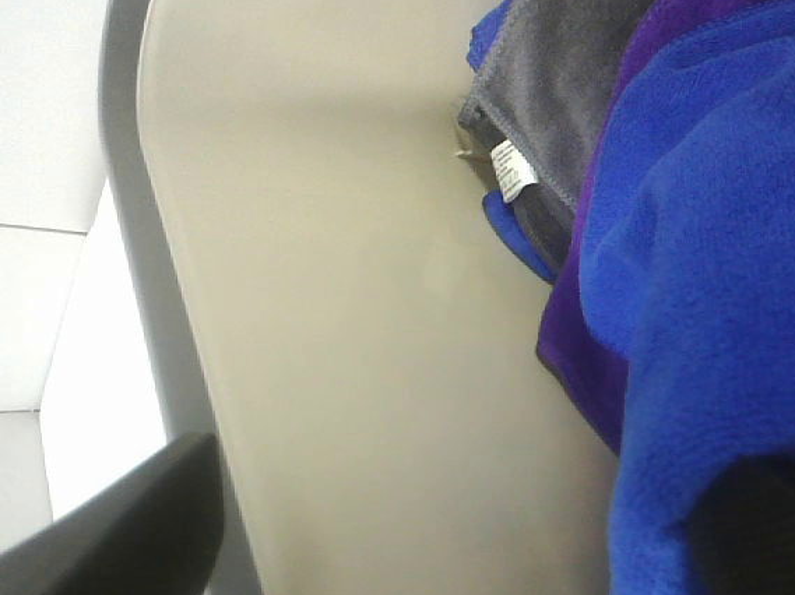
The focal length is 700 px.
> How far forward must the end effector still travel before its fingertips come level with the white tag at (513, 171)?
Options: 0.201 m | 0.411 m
0.201 m
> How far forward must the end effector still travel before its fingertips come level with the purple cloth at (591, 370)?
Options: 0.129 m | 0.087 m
0.129 m
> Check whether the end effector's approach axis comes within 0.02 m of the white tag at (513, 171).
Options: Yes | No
No
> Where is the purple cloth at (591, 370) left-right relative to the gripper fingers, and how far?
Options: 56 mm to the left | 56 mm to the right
56 mm to the right
